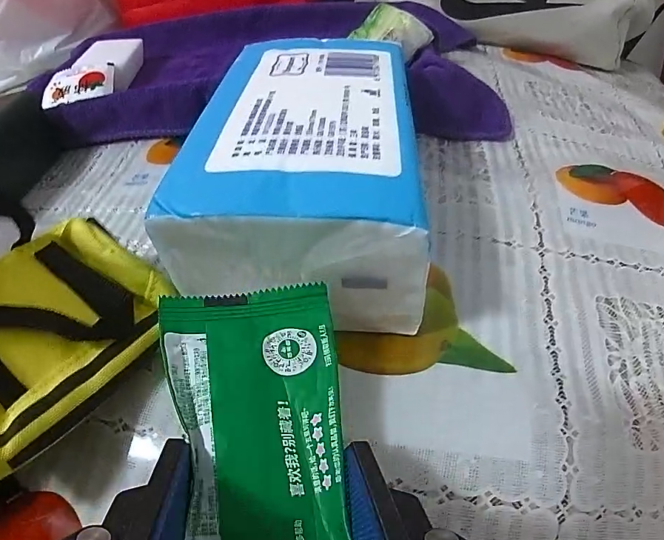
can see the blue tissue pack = 1.
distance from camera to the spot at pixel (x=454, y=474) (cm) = 12.6
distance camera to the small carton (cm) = 31.7
